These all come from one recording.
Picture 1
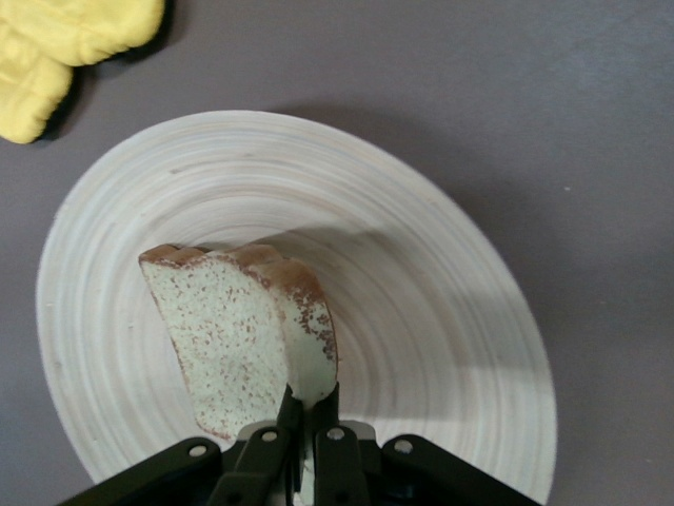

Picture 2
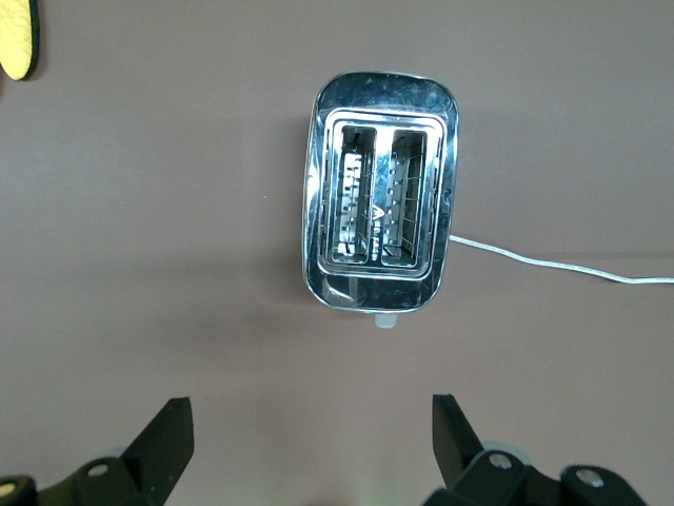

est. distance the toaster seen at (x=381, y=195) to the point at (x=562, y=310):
39 centimetres.
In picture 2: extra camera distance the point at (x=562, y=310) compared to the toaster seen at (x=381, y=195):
21 centimetres.
